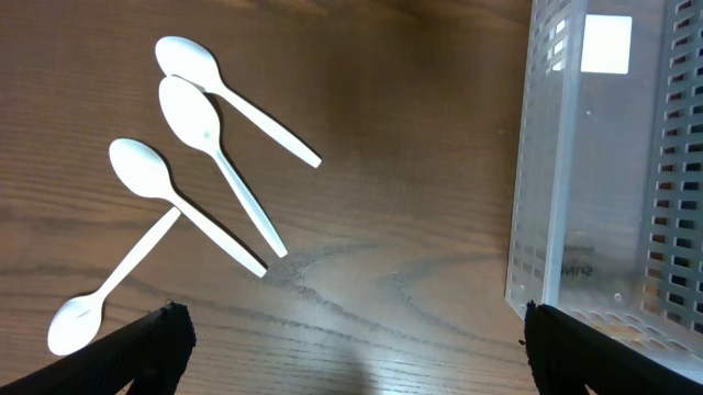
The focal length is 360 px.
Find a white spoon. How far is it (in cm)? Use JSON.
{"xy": [187, 108], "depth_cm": 28.5}
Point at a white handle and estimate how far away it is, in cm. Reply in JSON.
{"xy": [247, 201], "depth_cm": 29.2}
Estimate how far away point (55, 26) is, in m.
0.294
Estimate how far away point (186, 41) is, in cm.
29.0
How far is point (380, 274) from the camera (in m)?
0.293
